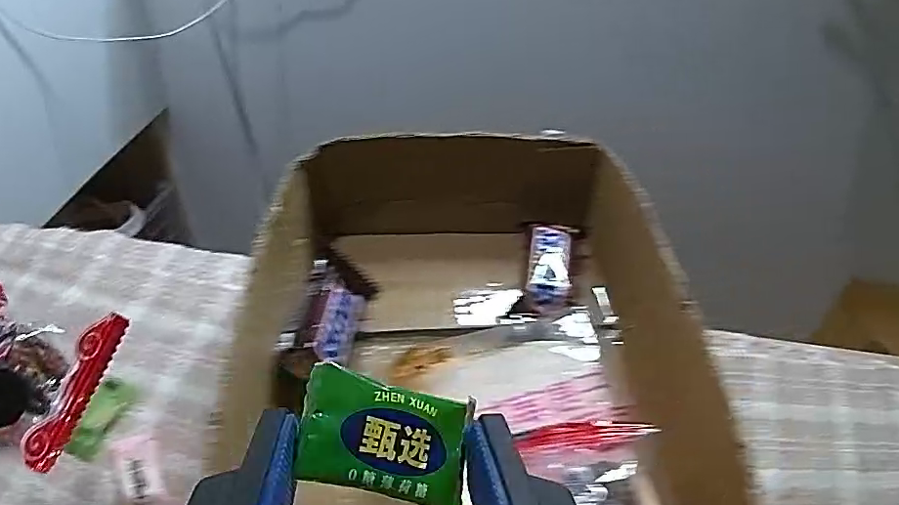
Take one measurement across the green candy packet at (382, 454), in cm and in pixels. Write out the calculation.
True span: about 2.1 cm
Edge pixels: (374, 491), (399, 388)
Apparent span = sqrt((399 - 374)^2 + (491 - 388)^2) = 106 px
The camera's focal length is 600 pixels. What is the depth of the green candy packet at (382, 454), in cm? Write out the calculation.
Distance = focal length * true span / apparent span = 600 * 2.1 / 106 = 11.9 cm
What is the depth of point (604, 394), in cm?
19.5
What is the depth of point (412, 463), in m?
0.113
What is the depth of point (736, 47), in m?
0.490
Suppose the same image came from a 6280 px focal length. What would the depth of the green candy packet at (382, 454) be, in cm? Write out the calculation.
Distance = focal length * true span / apparent span = 6280 * 2.1 / 106 = 124.4 cm
